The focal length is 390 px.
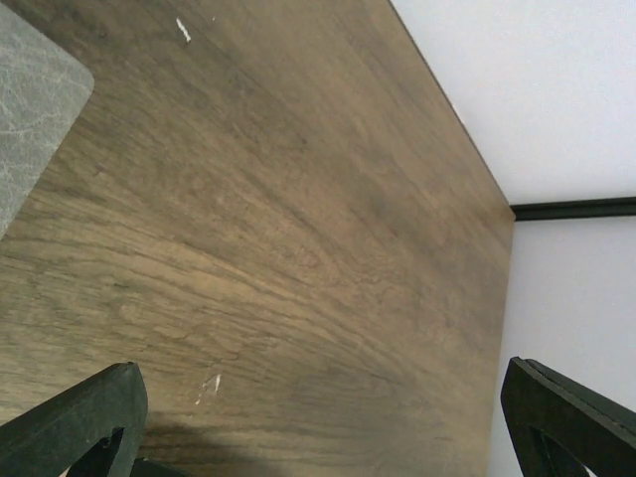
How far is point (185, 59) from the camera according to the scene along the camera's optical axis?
25.2 centimetres

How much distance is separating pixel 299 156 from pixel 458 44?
0.341 metres

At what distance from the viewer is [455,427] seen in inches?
22.24

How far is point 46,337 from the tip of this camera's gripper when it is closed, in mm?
167

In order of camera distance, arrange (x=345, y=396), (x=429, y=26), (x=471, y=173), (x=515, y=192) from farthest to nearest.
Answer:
(x=515, y=192), (x=471, y=173), (x=429, y=26), (x=345, y=396)

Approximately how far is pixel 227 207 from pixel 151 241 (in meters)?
0.060

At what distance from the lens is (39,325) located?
18.8 cm

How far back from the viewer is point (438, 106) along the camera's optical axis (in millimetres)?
547

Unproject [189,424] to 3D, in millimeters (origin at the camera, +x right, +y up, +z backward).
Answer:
(-85, -117, -248)

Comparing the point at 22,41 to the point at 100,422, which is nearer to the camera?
the point at 100,422

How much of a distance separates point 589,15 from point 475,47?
0.127 meters

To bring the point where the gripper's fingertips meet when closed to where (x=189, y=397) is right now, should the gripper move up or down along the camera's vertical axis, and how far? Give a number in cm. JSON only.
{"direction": "down", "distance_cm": 6.6}

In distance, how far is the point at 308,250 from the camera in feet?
1.106

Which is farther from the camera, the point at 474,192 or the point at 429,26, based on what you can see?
the point at 474,192

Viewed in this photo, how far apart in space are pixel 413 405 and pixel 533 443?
16.78 inches

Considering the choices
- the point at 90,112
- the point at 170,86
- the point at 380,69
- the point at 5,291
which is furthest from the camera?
the point at 380,69

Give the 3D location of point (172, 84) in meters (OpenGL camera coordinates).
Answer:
(-0.095, 0.099, -0.245)

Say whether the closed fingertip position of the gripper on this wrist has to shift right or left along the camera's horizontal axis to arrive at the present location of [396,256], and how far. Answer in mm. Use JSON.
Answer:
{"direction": "right", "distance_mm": 84}

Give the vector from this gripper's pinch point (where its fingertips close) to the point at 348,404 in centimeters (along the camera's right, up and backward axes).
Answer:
(2.5, -12.2, -27.9)

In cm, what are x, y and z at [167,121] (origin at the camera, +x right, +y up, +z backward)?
(-9.7, 7.5, -24.2)

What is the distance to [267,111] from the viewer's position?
12.02 inches

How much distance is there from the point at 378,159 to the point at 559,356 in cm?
56.0

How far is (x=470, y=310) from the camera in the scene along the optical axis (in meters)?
0.621

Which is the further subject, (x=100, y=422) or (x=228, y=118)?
(x=228, y=118)

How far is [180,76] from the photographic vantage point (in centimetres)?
24.9

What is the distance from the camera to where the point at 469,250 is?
62.4 cm

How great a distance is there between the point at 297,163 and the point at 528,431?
0.907 ft
